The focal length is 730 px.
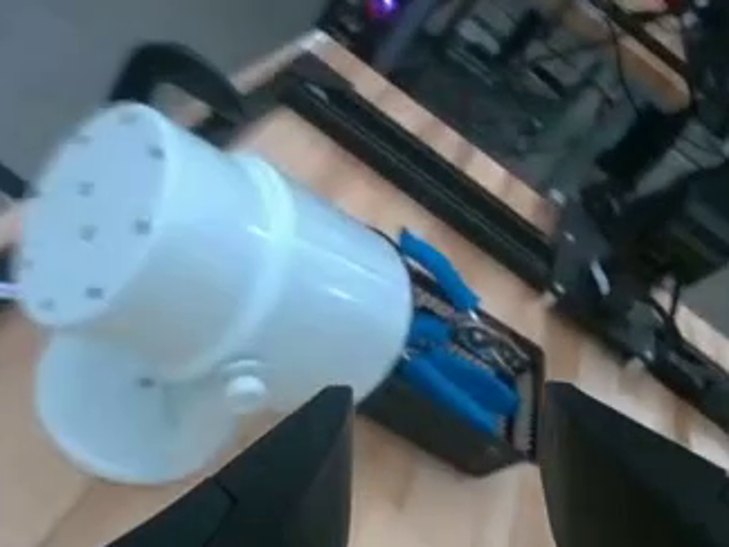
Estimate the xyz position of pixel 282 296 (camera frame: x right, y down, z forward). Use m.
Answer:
(-0.032, 0.009, 0.287)

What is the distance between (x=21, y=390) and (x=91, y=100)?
69.56 inches

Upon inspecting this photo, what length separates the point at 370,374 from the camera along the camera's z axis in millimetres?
342

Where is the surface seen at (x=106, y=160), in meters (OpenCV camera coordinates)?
(-0.098, -0.043, 0.283)

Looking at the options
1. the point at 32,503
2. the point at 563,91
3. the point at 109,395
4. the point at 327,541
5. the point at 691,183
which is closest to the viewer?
the point at 327,541

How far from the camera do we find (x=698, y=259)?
63.5cm

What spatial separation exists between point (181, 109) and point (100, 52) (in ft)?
5.688

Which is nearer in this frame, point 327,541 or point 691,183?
point 327,541

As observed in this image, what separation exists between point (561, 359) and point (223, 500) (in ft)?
1.992

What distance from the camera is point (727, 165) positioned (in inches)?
24.01

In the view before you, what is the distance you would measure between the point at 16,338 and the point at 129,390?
0.066 meters

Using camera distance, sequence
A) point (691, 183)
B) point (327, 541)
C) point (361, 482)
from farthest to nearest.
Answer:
point (691, 183) > point (361, 482) > point (327, 541)

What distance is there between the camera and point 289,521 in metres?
0.065

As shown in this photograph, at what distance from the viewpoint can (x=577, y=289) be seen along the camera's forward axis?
0.692 metres

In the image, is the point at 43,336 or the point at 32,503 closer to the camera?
the point at 32,503

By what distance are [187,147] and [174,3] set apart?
2.506 metres

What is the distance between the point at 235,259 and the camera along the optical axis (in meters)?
0.270

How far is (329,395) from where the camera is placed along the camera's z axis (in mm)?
100

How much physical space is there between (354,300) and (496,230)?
41.5 cm

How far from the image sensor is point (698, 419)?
0.695 metres

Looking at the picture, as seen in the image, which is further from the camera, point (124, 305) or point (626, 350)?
point (626, 350)

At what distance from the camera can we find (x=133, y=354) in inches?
10.98

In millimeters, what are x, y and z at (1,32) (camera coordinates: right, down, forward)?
(-959, -636, 1956)
